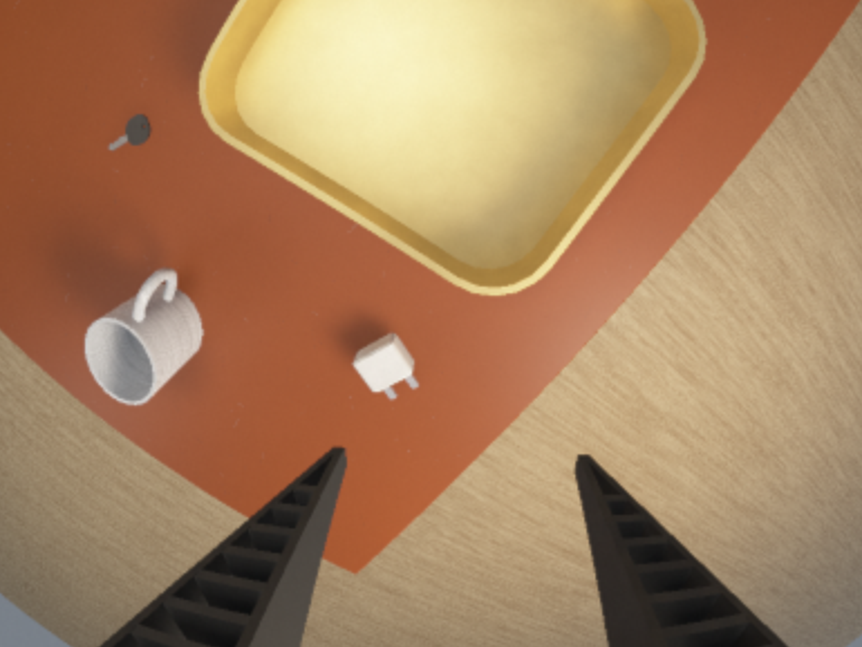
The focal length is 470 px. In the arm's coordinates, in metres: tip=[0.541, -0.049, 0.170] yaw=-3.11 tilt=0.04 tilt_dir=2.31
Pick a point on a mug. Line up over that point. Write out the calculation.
Mug: at (155, 327)
Spot straight below the gripper: (459, 245)
Gap right in the image ≈ -0.238 m
Gap up in the image ≈ -0.049 m
Image right, in the arm's axes = (cos(yaw), sin(yaw)) = (cos(-3.11), sin(-3.11)) = (-1.000, -0.032)
Image up, in the arm's axes = (-sin(yaw), cos(yaw)) = (0.032, -1.000)
Move = gap right · image right + gap up · image up = -0.238 · (-1.000, -0.032) + (-0.049) · (0.032, -1.000) = (0.236, 0.057) m
Target = tip + move = (0.541, -0.049) + (0.236, 0.057) = (0.777, 0.008) m
Distance to move = √(0.236² + 0.057²) = 0.243 m
Lined up already (within 0.02 m)? 0.243 ≥ 0.02, so no
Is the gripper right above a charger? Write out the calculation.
Charger: at (386, 366)
Spot straight below the gripper: (459, 245)
Gap right in the image ≈ -0.056 m
Gap up in the image ≈ -0.093 m
Image right, in the arm's axes = (cos(yaw), sin(yaw)) = (cos(-3.11), sin(-3.11)) = (-1.000, -0.032)
Image up, in the arm's axes = (-sin(yaw), cos(yaw)) = (0.032, -1.000)
Move = gap right · image right + gap up · image up = -0.056 · (-1.000, -0.032) + (-0.093) · (0.032, -1.000) = (0.053, 0.095) m
Target = tip + move = (0.541, -0.049) + (0.053, 0.095) = (0.594, 0.046) m
Distance to move = √(0.053² + 0.095²) = 0.109 m
Lined up (within 0.02 m)? 0.109 ≥ 0.02, so no
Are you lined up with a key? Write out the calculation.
Key: at (135, 133)
Spot straight below the gripper: (459, 245)
Gap right in the image ≈ -0.278 m
Gap up in the image ≈ 0.106 m
Image right, in the arm's axes = (cos(yaw), sin(yaw)) = (cos(-3.11), sin(-3.11)) = (-1.000, -0.032)
Image up, in the arm's axes = (-sin(yaw), cos(yaw)) = (0.032, -1.000)
Move = gap right · image right + gap up · image up = -0.278 · (-1.000, -0.032) + 0.106 · (0.032, -1.000) = (0.281, -0.097) m
Target = tip + move = (0.541, -0.049) + (0.281, -0.097) = (0.822, -0.146) m
Distance to move = √(0.281² + (-0.097)²) = 0.297 m
Lined up (within 0.02 m)? 0.297 ≥ 0.02, so no
